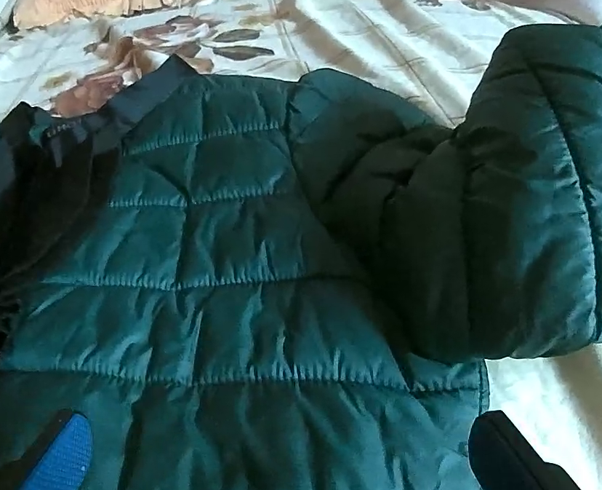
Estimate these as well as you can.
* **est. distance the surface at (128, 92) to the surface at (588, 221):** 280 mm
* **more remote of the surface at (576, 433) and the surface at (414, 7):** the surface at (414, 7)
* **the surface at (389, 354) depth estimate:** 161 mm
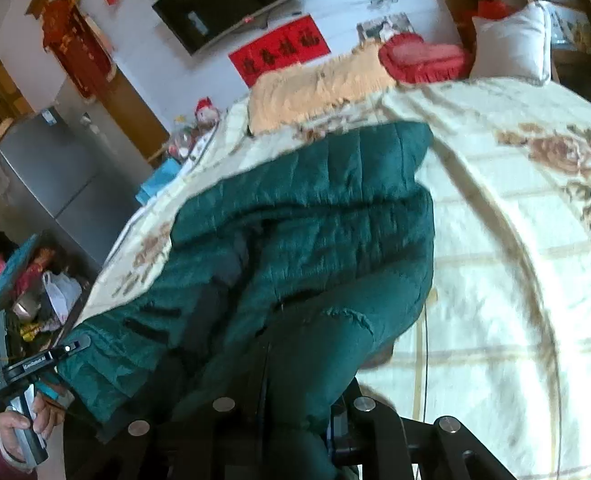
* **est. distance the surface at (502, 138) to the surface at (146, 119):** 1909 mm
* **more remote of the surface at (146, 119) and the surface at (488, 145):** the surface at (146, 119)
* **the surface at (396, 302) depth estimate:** 147 mm
